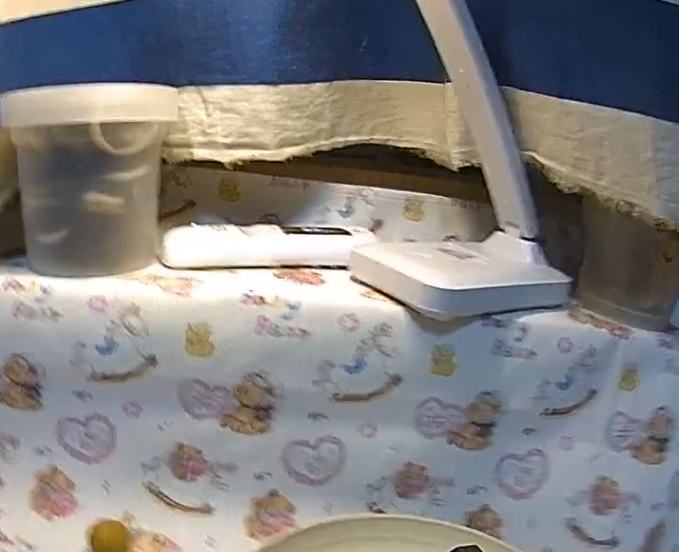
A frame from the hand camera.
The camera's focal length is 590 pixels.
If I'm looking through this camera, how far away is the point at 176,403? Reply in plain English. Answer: Its depth is about 0.307 m.
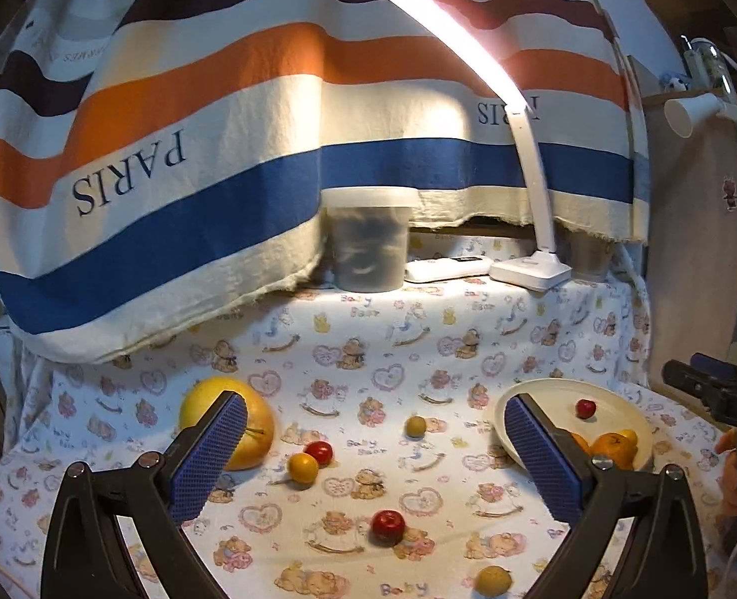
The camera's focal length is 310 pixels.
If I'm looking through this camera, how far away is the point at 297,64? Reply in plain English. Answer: Its depth is about 0.216 m.
